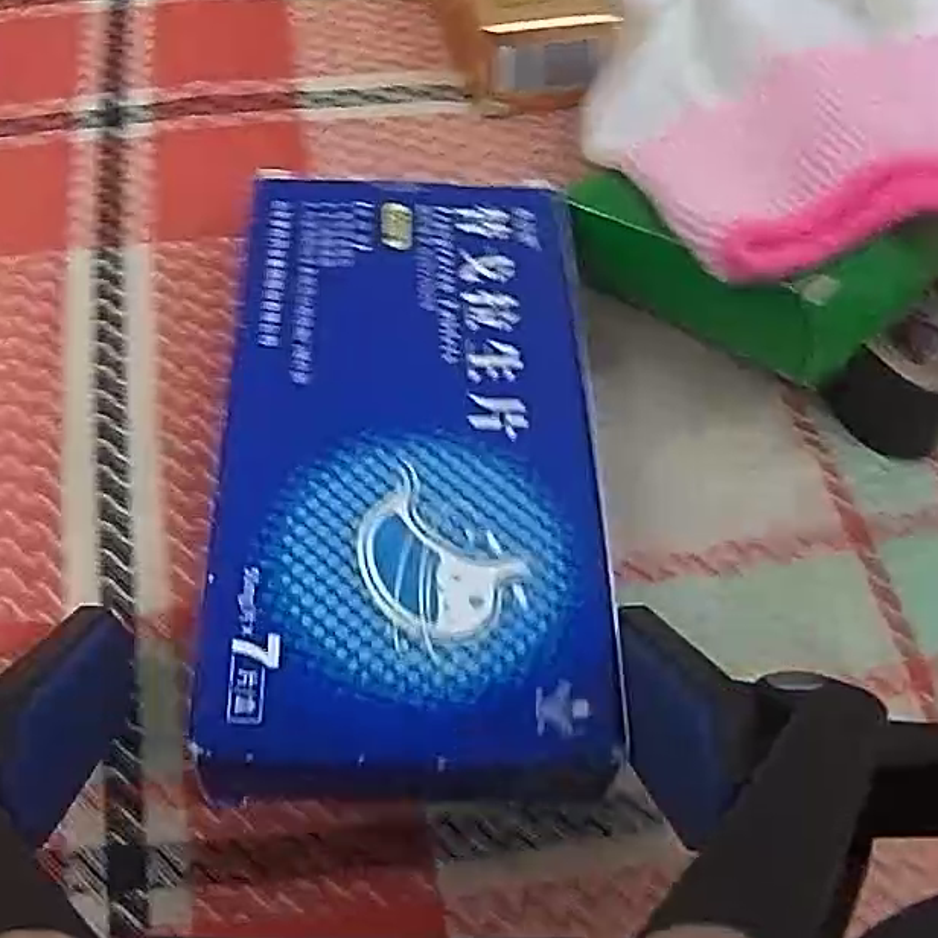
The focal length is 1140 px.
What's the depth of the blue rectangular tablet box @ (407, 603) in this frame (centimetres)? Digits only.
13.8

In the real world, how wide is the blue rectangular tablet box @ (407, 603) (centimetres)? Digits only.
5.0

